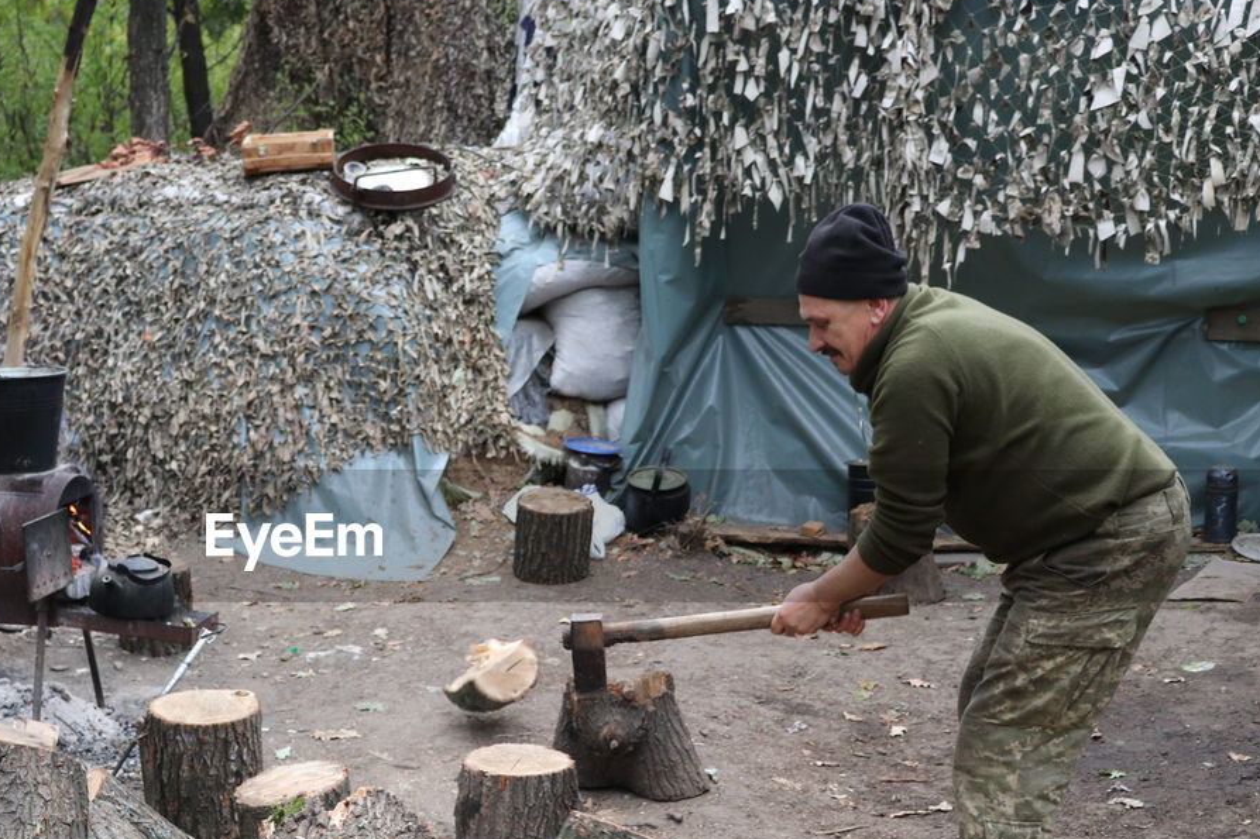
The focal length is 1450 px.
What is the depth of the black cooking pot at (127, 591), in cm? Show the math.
Endpoints: (90, 588), (175, 588)
Physical size ≈ 35.9 cm
Size in pixels = 175 - 90 = 85 px
Depth = focal length · physical size / size in pixels = 1450 · 35.9 / 85 = 612.4 cm
